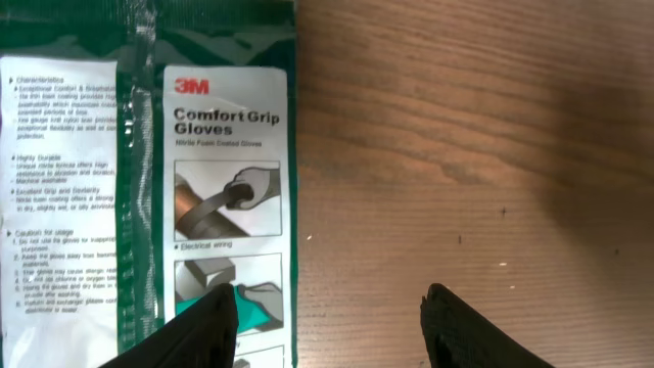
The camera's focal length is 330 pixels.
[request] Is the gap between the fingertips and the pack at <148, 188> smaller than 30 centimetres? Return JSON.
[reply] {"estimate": true}
